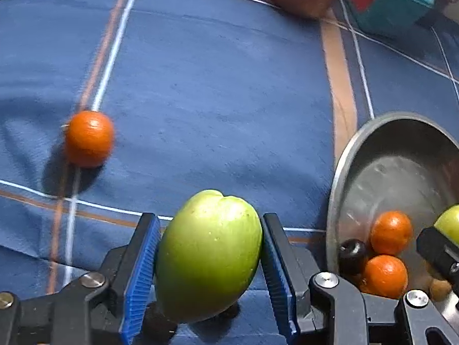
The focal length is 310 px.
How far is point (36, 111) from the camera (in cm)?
20.6
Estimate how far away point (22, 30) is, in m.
0.229
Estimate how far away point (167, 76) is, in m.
0.239
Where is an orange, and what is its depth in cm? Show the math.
Pixel: (88, 132)
Edges: (86, 168), (91, 110)
Apparent size = √((91 - 86)² + (168 - 110)²) = 58 px
Physical size ≈ 3.6 cm
Distance = focal length · physical size / apparent size = 310 · 3.6 / 58 = 19.2 cm
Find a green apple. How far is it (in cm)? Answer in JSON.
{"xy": [209, 247], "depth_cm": 9.9}
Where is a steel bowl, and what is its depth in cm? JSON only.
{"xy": [403, 162], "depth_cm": 25.8}
